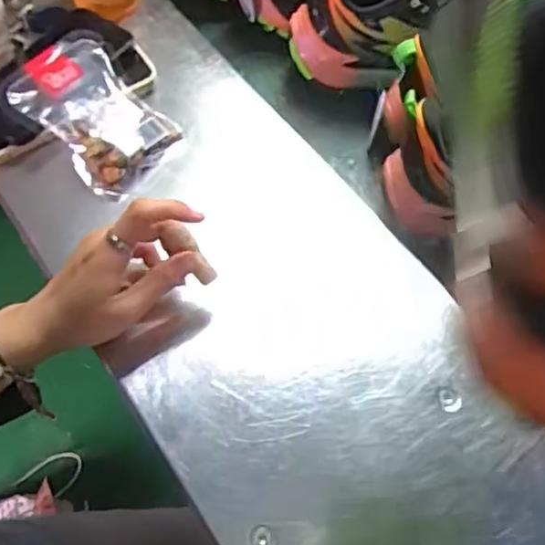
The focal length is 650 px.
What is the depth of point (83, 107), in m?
0.516
